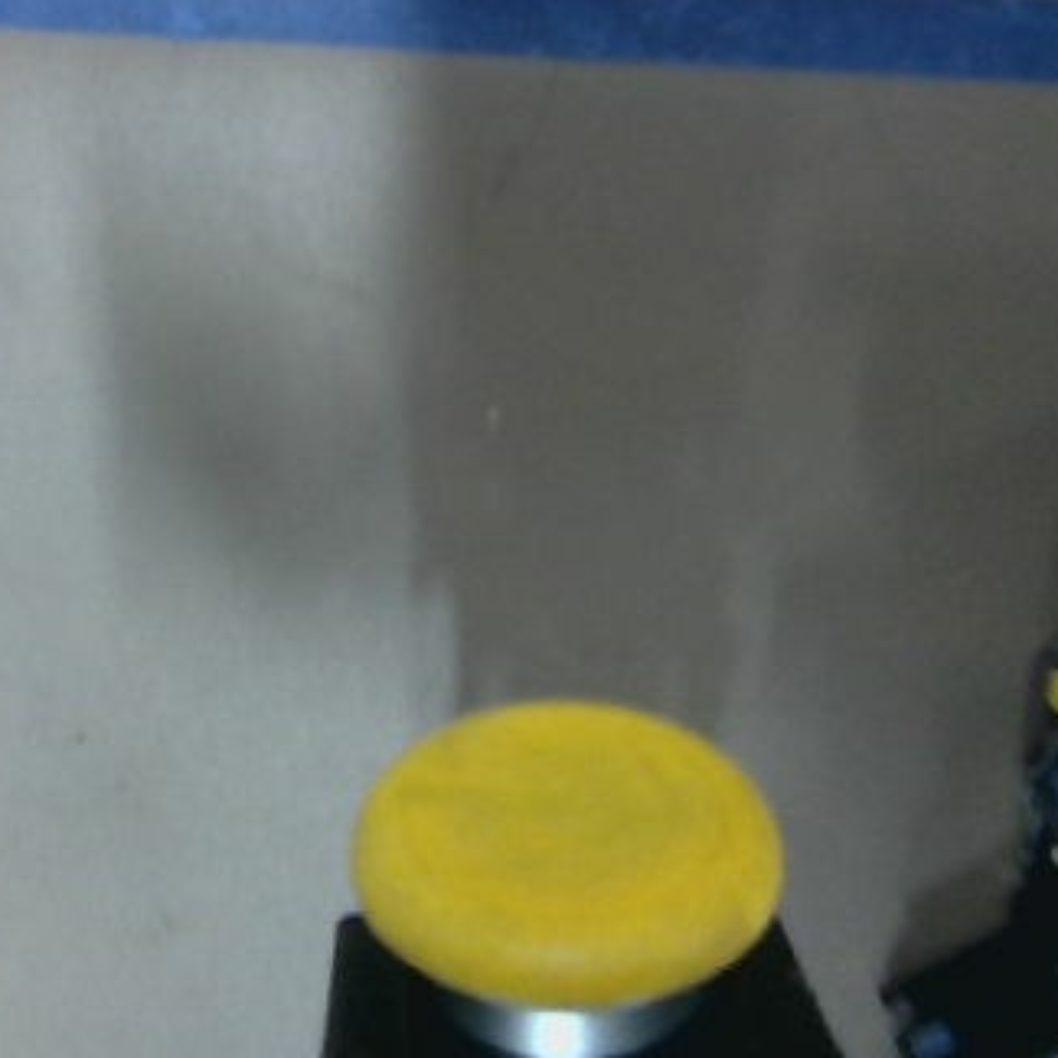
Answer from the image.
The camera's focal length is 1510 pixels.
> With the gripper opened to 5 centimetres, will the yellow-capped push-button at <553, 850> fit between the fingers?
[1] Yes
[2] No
1
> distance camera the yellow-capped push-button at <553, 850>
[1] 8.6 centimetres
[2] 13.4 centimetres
2
